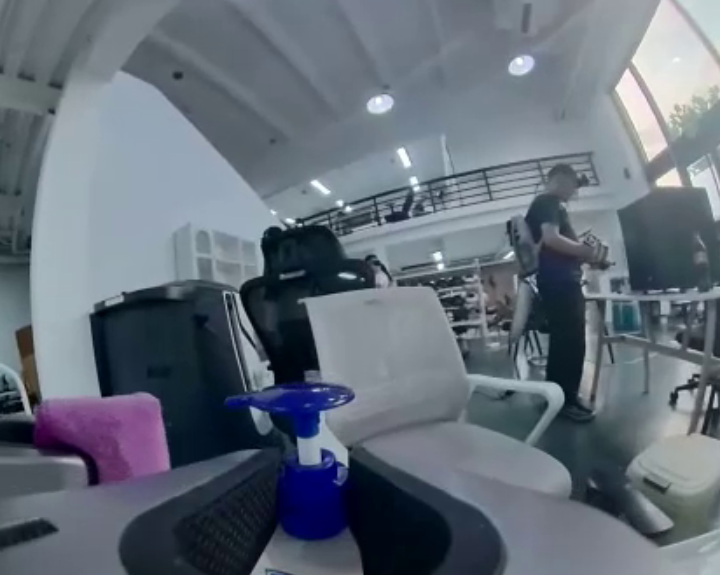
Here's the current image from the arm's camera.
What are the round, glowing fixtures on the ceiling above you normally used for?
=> They are used to light up the room.
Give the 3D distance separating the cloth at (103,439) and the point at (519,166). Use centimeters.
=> 714 centimetres
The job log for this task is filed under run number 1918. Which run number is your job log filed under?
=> Your job log is filed under run number 1918.
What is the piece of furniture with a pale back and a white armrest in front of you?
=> An office chair
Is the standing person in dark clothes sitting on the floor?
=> No, they are standing.
